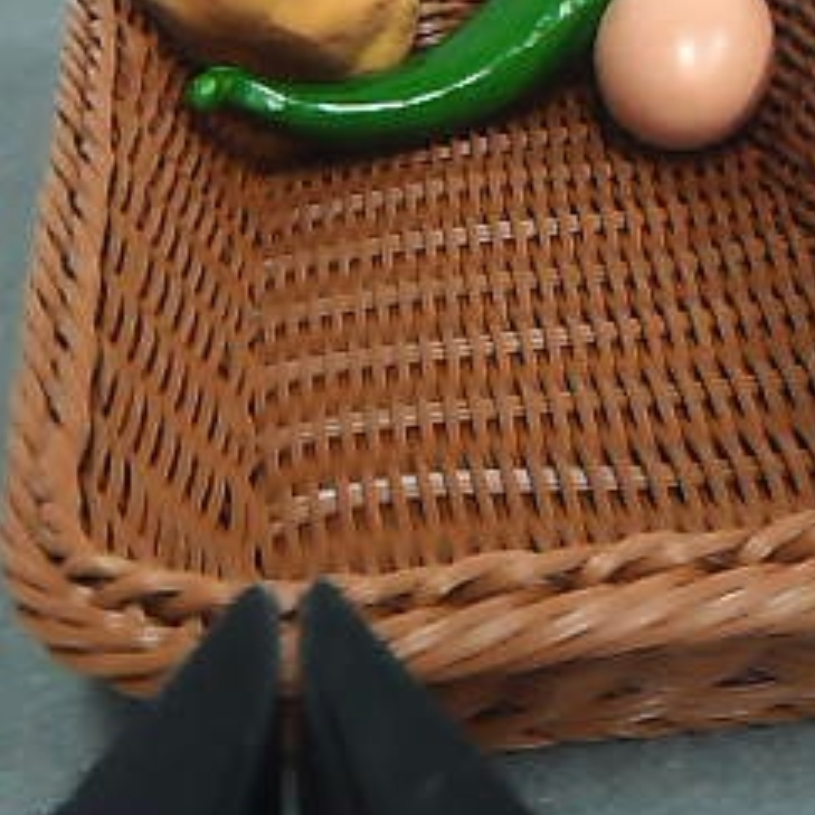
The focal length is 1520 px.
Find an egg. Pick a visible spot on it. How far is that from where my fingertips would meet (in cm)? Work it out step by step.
Where the fingertips would meet: pixel (302, 629), depth ≈ 12.3 cm
Egg: pixel (685, 28), depth ≈ 36.3 cm
Forward = object depth - fingertip depth = 36.3 - 12.3 = 24.0 cm
Right of the fingertips ≈ 9.3 cm
Down from the fingertips ≈ -8.6 cm
Distance = sqrt(forward^2 + right^2 + down^2) = sqrt(24.0^2 + 9.3^2 + (-8.6)^2) = 27.1 cm
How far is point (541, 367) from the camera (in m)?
0.32
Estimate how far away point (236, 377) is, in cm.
32.0
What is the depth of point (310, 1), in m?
0.37
